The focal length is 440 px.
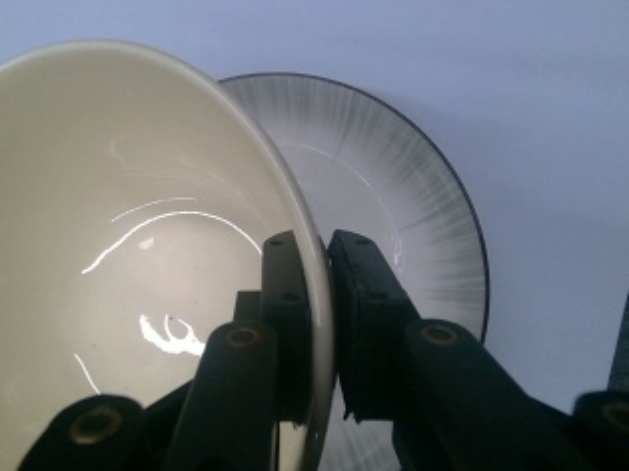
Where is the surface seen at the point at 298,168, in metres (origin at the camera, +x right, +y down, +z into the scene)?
(-0.008, -0.031, 0.202)

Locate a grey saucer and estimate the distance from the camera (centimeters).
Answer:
(414, 198), 18.3 centimeters

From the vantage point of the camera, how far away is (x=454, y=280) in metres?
0.178

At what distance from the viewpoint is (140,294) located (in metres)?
0.144

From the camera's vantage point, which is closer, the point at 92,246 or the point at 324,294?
the point at 324,294

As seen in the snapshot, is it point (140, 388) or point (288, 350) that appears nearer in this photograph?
point (288, 350)

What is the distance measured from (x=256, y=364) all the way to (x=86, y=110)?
0.092m

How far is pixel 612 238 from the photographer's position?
18.8 cm

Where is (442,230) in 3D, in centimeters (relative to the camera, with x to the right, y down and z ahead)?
(5.1, -0.2, 17.8)

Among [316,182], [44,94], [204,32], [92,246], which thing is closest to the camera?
[44,94]

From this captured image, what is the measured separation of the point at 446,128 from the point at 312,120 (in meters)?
0.061

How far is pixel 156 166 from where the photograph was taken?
128mm

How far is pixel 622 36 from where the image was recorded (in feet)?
0.639

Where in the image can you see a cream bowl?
[86, 276]

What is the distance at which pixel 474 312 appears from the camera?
174mm

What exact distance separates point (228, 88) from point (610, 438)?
0.179 meters

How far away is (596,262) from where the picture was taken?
18.8cm

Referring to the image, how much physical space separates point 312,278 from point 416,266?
4.51 inches

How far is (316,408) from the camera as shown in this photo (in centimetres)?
7.3
